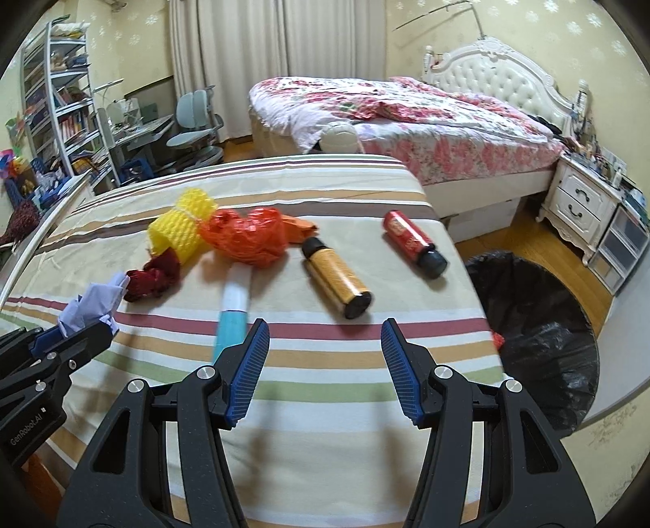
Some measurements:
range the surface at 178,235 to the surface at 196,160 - 244.2cm
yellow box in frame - no
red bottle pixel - 414,244
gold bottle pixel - 337,280
